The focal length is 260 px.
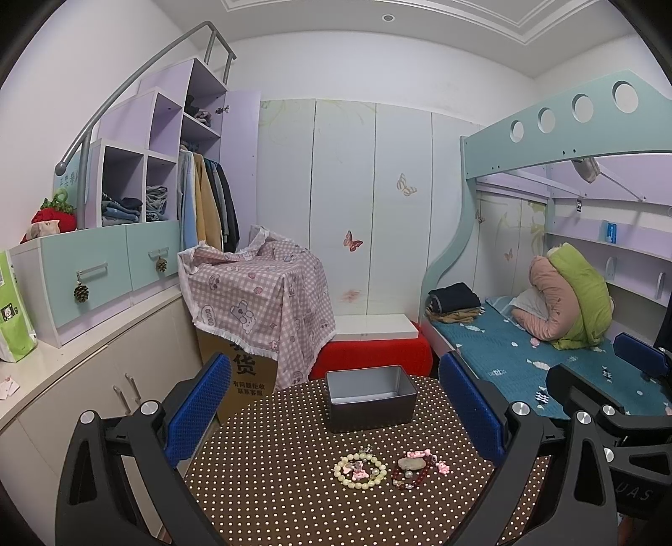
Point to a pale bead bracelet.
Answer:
[360,471]

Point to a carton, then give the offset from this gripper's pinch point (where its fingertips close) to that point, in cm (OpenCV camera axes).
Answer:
(245, 381), offset (-41.5, 41.9, 93.4)

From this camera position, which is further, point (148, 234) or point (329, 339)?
point (329, 339)

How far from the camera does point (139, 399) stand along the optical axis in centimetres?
58.1

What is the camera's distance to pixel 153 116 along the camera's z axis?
0.849m

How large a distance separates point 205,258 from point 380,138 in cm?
129.5

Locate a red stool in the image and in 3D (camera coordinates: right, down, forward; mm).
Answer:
[374, 357], at (217, 443, 1464)

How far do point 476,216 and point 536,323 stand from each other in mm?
854

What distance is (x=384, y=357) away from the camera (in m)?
1.471

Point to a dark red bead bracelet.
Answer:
(414, 473)

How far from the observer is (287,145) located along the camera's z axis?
1.505 meters

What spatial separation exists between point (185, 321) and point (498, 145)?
70.09 inches

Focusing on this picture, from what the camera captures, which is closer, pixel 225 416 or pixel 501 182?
pixel 225 416

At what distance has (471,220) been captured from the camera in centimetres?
162.0

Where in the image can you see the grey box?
(370, 397)

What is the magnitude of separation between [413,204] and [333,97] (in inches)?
36.29

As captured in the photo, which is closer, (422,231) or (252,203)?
(252,203)

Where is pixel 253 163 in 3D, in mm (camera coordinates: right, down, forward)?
(-531, -749, 1469)

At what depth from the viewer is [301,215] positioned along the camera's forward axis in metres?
1.620

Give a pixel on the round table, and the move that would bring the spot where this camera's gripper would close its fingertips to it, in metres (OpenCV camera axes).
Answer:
(294, 496), offset (-0.056, 0.247, 0.122)

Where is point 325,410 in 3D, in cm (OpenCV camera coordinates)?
(-2.1, 23.7, 43.7)

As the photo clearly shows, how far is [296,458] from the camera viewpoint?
321mm

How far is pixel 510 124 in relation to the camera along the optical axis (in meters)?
0.924
